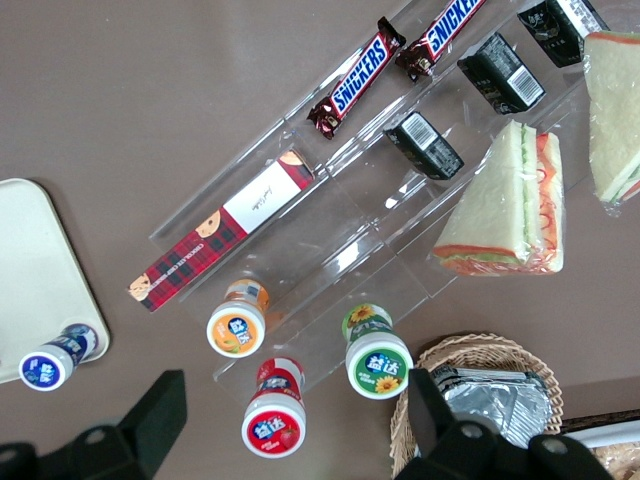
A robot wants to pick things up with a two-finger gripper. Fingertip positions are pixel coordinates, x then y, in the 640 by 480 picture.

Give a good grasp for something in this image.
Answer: [[35, 338], [80, 377]]

